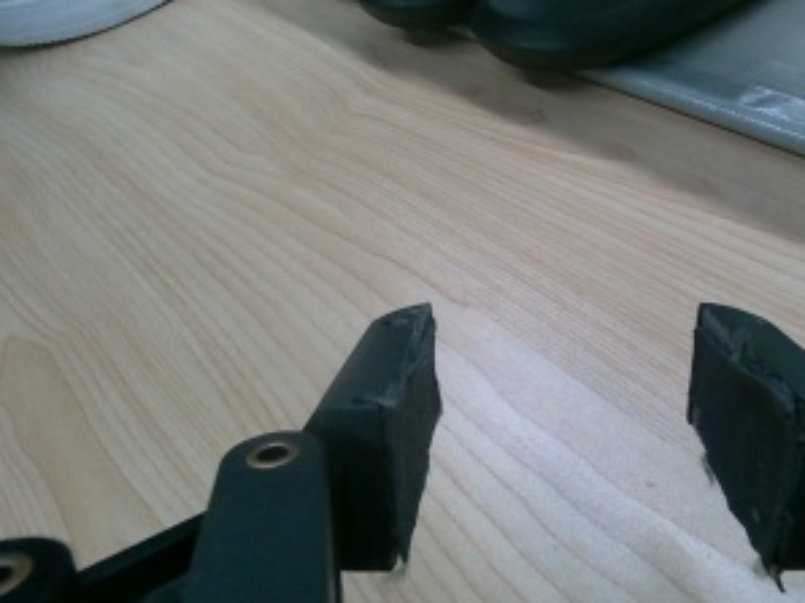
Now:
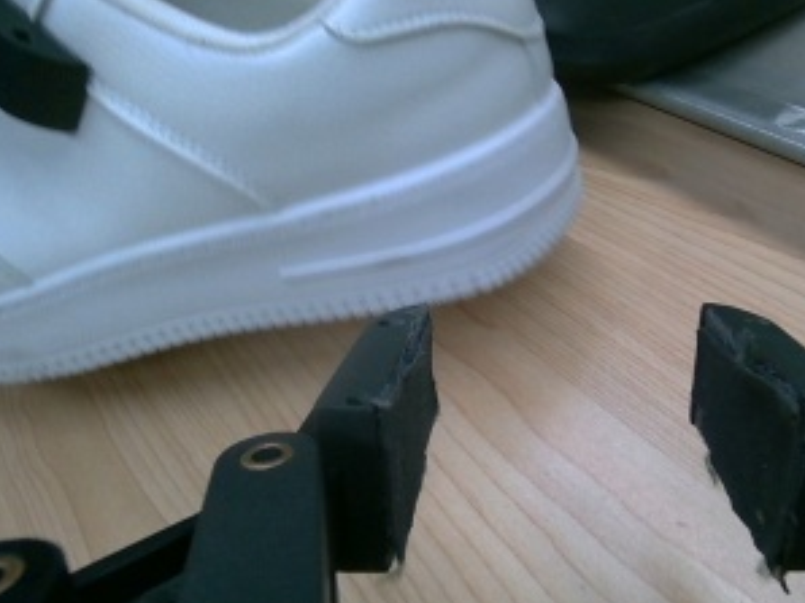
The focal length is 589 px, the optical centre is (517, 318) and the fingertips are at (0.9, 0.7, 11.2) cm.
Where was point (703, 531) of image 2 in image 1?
[671, 489]
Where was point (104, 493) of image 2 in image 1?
[83, 479]
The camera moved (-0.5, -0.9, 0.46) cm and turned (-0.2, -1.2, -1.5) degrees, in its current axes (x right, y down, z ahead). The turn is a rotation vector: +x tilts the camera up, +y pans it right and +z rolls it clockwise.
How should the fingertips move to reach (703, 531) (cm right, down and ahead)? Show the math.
In image 1: (671, 489)
Lens distortion: small
With the camera's turn undone = (671, 489) rotated by (0.2, 1.2, 1.5) degrees = (680, 492)
Shift in y = 492 - 531 = -39 px
Pixels from centre = 492 - 318 = 174 px
Depth = (focal length * move down - pixels from centre * move ahead) / shift = (589 * (-0.9) - 174 * 0.46) / (-39) = (-530.1 - 80.04) / (-39) = -610.14 / (-39) = 15.6 cm
Right of the camera = (x - centre x) * depth / focal length = (703 - 517) * 15.6 / 589 = 4.9 cm
Down from the camera = (y - centre y) * depth / focal length = (531 - 318) * 15.6 / 589 = 5.6 cm
Offset = (right, down, depth) - fingertips = (4.9, 5.6, 15.6) - (0.9, 0.7, 11.2) = (4.0, 4.9, 4.4) cm
Between the fingers? no
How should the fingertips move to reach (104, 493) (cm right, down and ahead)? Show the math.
In image 1: (83, 479)
Lens distortion: small
With the camera's turn undone = (83, 479) rotated by (0.2, 1.2, 1.5) degrees = (98, 463)
Shift in y = 463 - 493 = -30 px
Pixels from centre = 463 - 318 = 145 px
Depth = (focal length * move down - pixels from centre * move ahead) / shift = (589 * (-0.9) - 145 * 0.46) / (-30) = (-530.1 - 66.7) / (-30) = -596.8 / (-30) = 19.9 cm
Right of the camera ≈ -14.1 cm
Down from the camera ≈ 6.0 cm
Offset = (right, down, depth) - fingertips = (-14.1, 6.0, 19.9) - (0.9, 0.7, 11.2) = (-15.0, 5.3, 8.7) cm
Between the fingers? no
